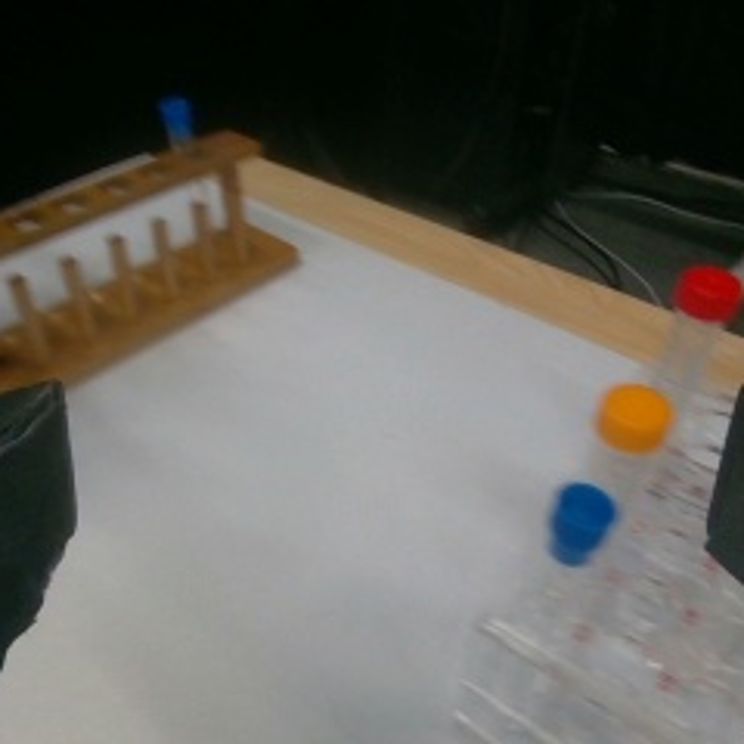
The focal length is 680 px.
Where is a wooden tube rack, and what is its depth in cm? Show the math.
Location: (63, 339)
Edge pixels: (66, 191), (126, 354)
Size in pixels = √((126 - 66)² + (354 - 191)²) = 174 px
Real size ≈ 10.4 cm
Depth = focal length × real size / size in pixels = 680 × 10.4 / 174 = 40.6 cm
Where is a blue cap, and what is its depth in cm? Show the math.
Location: (584, 513)
Edge pixels: (571, 565), (591, 484)
Size in pixels = √((591 - 571)² + (565 - 484)²) = 83 px
Real size ≈ 2.3 cm
Depth = focal length × real size / size in pixels = 680 × 2.3 / 83 = 18.8 cm
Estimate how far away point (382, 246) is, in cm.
55.7
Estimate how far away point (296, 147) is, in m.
1.686
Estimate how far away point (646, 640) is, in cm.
20.0
